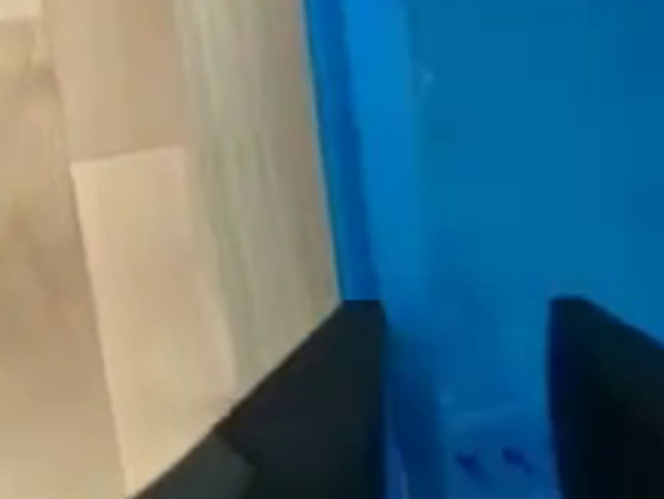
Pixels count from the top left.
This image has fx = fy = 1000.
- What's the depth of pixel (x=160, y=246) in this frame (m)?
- 0.31 m
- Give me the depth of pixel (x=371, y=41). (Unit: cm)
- 11 cm
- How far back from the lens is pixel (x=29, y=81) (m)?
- 0.31 m
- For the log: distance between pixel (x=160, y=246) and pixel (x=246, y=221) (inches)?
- 1 in
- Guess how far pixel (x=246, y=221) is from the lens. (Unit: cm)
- 31 cm
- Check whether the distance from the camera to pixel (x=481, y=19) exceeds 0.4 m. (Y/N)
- N
